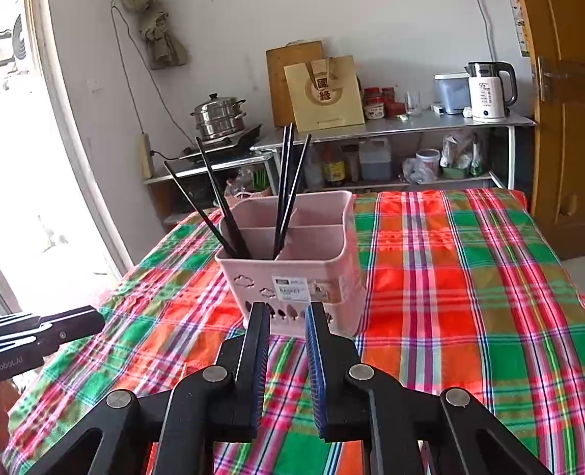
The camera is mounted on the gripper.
Q1. Compute the depth of pixel x=411, y=433 in camera coordinates. Use centimeters. Use a full sentence.
A1. Relative to the camera, pixel x=411, y=433 sits at a depth of 5.4 cm.

Q2. Tell me the distance between the camera and pixel x=458, y=213. Use centimeters. Use a full sentence.
A2. The picture puts pixel x=458, y=213 at a depth of 51.5 cm.

Q3. Distance of pixel x=71, y=58 from camera < 60 cm?
A3. No.

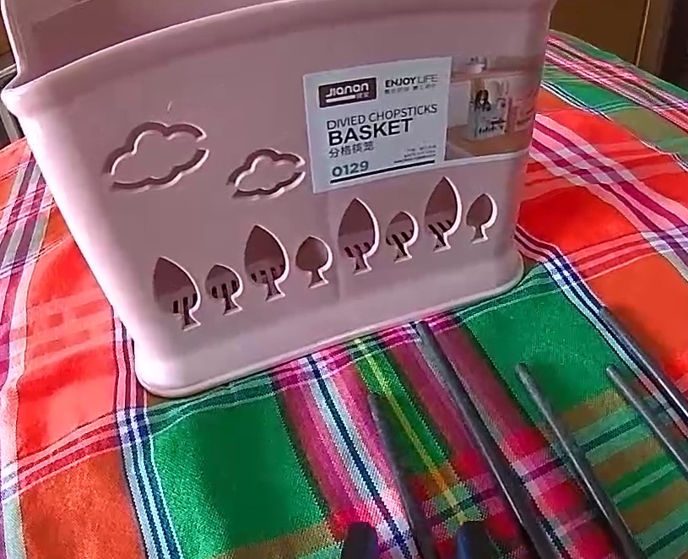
Q4. Compute the depth of pixel x=572, y=113 in camera coordinates. Use centimeters. Use a full sentence.
A4. Relative to the camera, pixel x=572, y=113 sits at a depth of 30.7 cm.

Q5. Tell me the distance between the camera and pixel x=248, y=253. Use centimeters. Use a full sentence.
A5. The picture puts pixel x=248, y=253 at a depth of 14.9 cm.

Q6. Distance of pixel x=144, y=542 from camera < 22 cm?
A6. Yes.

